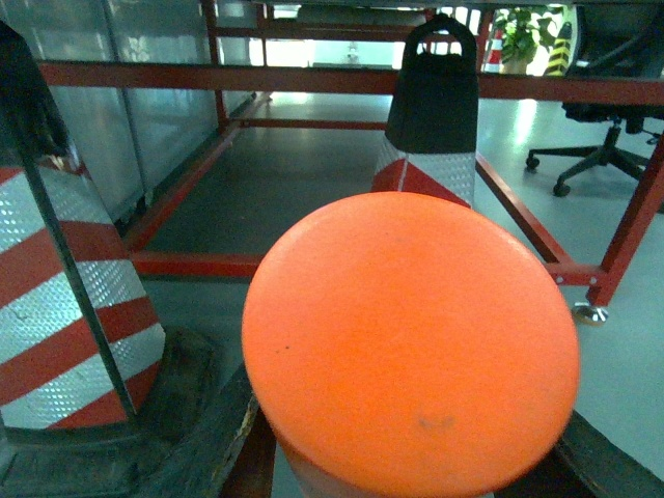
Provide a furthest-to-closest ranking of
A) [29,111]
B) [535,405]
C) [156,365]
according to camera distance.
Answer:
[156,365] → [29,111] → [535,405]

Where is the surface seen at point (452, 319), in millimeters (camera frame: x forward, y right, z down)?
(60, 16, 9)

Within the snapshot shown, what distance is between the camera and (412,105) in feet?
1.745

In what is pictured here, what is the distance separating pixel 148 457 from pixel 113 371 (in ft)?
0.501

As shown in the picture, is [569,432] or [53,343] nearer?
[569,432]

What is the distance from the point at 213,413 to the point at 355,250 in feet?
0.123

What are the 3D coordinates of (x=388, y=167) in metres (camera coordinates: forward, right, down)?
(0.588, 0.070, -0.128)

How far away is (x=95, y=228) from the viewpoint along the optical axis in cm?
58.9

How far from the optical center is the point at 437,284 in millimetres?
61

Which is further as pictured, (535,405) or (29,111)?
(29,111)

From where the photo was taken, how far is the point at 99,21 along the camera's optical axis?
3.689 ft

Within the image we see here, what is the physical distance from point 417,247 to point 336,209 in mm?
15

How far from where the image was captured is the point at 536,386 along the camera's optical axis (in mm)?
60

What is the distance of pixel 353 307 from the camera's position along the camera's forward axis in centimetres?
6.0

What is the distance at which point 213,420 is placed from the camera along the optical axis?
7.0 cm

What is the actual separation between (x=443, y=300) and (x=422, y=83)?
0.523 meters

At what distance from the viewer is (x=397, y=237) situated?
63 mm

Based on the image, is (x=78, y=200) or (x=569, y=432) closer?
(x=569, y=432)

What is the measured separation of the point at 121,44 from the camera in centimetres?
123.2

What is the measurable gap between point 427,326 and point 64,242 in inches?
23.15

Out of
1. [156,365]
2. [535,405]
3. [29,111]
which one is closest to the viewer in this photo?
[535,405]

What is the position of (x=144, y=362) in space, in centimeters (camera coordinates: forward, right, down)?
(70.2, -32.7, 17.6)

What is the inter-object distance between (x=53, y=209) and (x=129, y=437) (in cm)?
38.2
